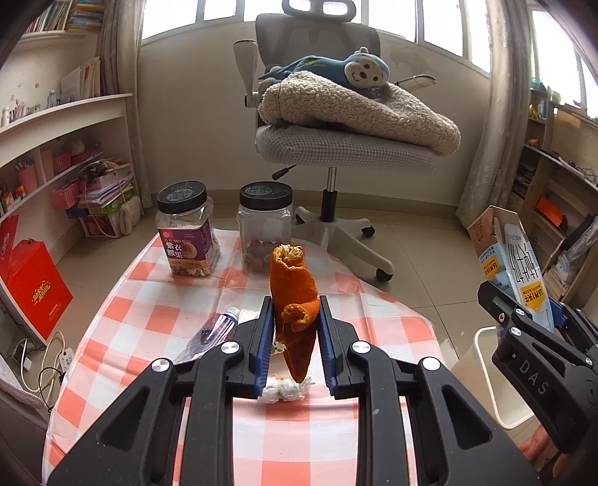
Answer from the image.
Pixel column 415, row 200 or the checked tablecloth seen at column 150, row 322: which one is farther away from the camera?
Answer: pixel column 415, row 200
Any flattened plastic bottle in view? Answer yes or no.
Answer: yes
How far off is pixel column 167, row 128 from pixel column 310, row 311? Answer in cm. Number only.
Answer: 132.4
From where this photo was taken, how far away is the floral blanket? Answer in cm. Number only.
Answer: no floral blanket in this image
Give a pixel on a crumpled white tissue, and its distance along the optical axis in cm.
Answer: column 286, row 391, 23.3 cm
